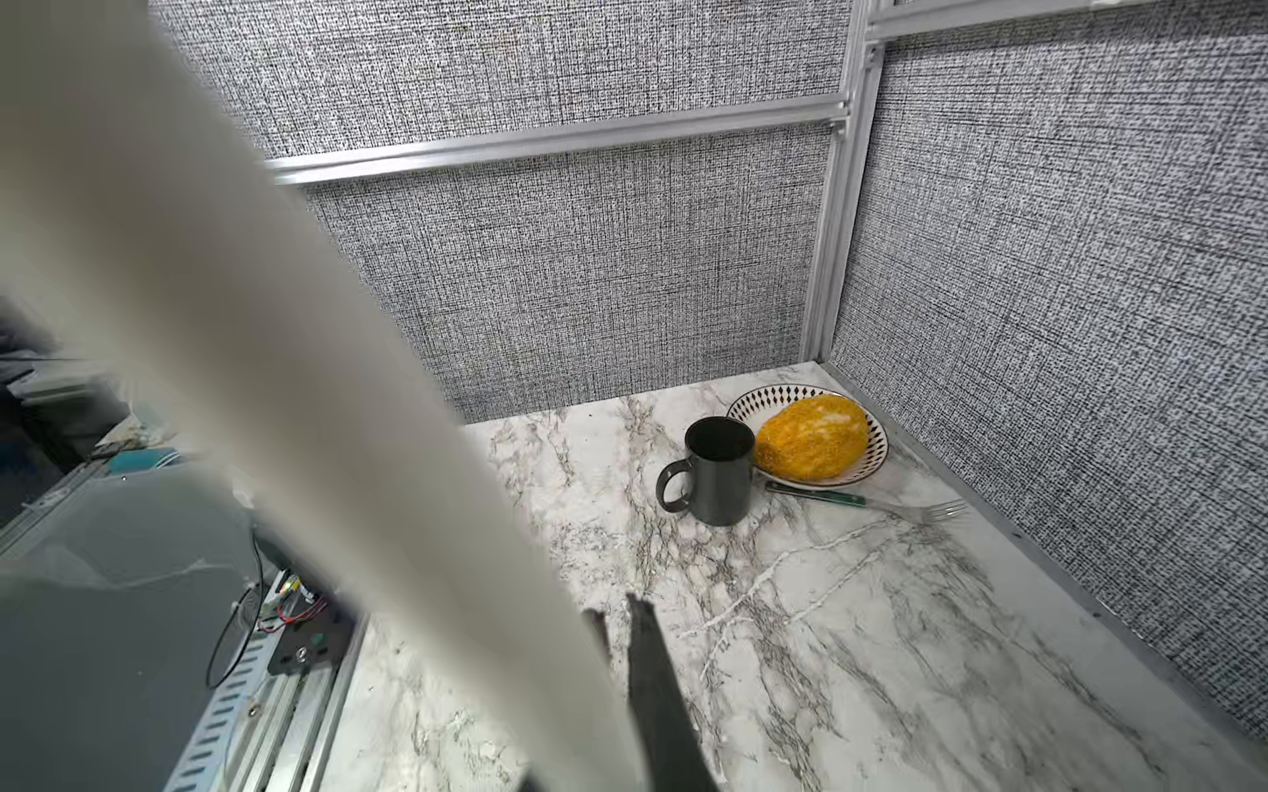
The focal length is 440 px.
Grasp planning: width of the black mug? 3.6 in
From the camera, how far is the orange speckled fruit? 21.7 in
